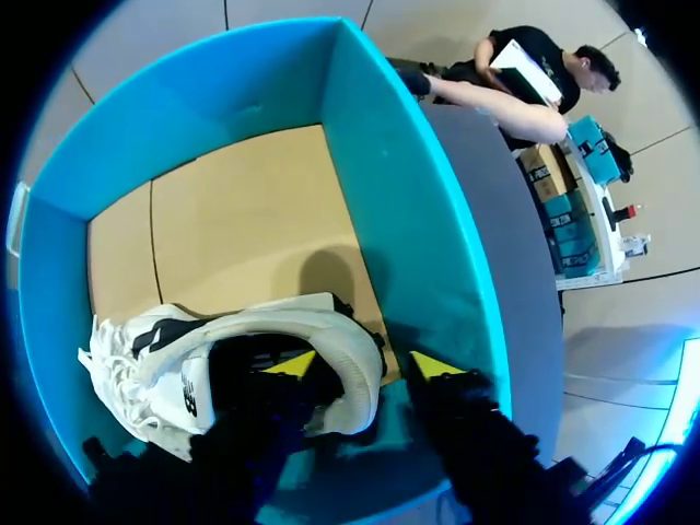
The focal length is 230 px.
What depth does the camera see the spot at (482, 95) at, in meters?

0.487 m

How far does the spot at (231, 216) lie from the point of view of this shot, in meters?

0.186 m

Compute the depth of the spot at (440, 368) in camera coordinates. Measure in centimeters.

9.2 cm

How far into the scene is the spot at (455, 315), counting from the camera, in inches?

4.1 in

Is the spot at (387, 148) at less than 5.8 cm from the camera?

no

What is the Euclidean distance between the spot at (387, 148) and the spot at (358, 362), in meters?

0.109 m

